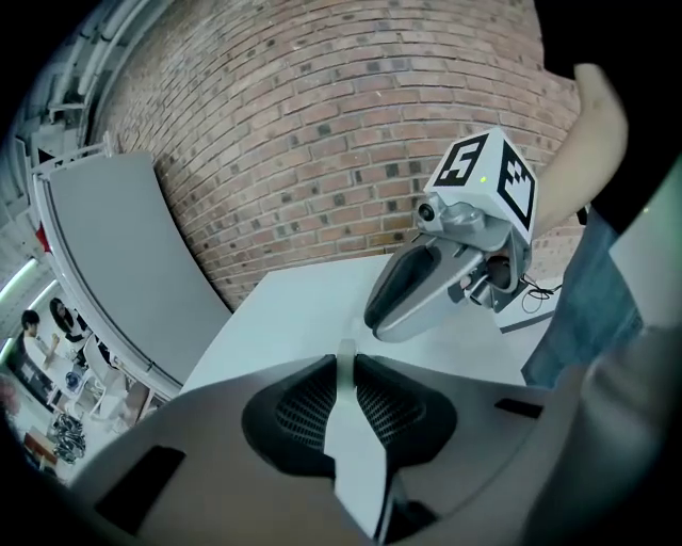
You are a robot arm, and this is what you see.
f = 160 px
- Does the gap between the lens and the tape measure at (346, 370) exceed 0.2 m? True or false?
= false
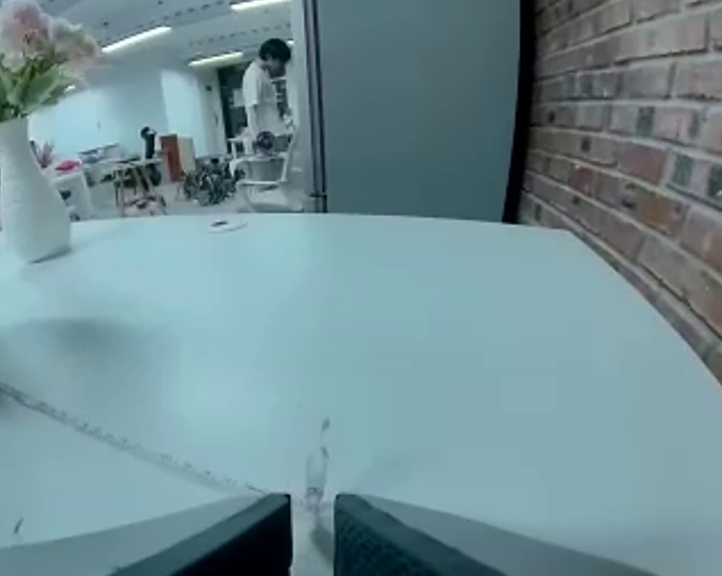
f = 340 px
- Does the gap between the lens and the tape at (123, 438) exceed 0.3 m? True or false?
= false
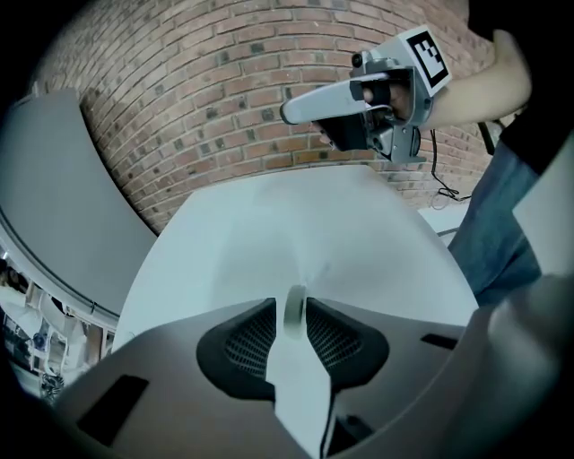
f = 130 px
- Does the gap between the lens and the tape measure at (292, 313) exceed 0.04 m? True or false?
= true
